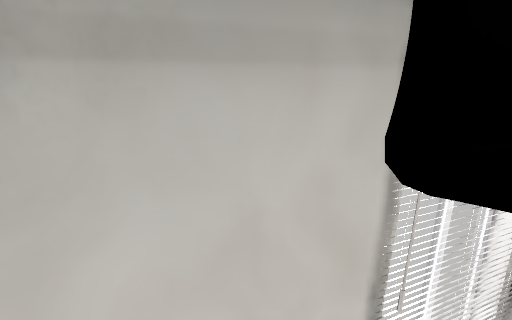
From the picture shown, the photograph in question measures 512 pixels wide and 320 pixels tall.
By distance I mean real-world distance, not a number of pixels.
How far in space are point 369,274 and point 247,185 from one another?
21.73 inches

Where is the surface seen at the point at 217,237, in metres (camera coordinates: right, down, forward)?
(-0.082, 0.166, 1.001)

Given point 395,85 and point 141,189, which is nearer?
point 141,189

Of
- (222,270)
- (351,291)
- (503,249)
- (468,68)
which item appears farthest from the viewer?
(503,249)

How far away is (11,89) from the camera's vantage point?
2.320ft

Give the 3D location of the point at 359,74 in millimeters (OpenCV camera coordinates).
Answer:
(245, -202, 1107)

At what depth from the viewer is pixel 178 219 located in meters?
0.934

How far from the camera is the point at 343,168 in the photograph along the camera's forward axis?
1.163m

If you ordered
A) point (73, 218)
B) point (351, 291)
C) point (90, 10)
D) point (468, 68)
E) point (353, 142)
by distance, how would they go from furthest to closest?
point (351, 291)
point (353, 142)
point (73, 218)
point (90, 10)
point (468, 68)

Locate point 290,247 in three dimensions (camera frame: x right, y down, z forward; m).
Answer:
(0.083, 0.212, 1.133)

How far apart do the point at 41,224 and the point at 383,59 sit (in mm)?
835

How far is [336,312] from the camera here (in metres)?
1.304

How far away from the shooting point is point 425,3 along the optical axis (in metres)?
0.018

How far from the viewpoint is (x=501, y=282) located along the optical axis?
177.9 centimetres

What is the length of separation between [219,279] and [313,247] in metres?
0.271

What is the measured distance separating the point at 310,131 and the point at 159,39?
0.413m

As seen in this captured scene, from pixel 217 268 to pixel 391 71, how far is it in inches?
25.12

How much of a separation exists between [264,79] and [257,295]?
511 mm

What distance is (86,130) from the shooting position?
786 mm

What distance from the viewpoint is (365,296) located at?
4.465 ft

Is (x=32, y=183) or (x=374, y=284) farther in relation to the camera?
(x=374, y=284)

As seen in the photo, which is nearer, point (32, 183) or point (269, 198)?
point (32, 183)

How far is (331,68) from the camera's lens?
105.3cm
